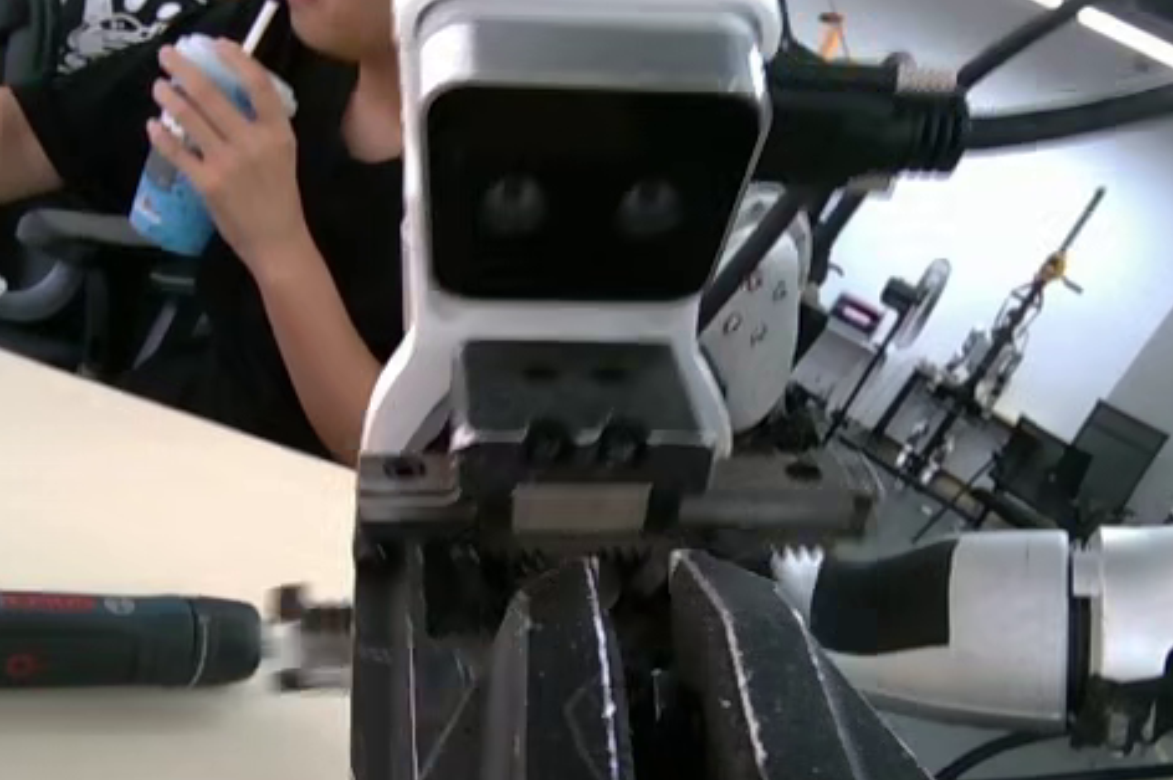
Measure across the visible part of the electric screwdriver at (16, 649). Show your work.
Physical size ≈ 3.4 cm
Edges: (16, 594), (16, 686)
Size in pixels = 686 − 594 = 92 px
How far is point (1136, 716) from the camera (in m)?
0.291
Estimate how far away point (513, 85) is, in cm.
11.3
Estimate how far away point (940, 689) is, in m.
0.329
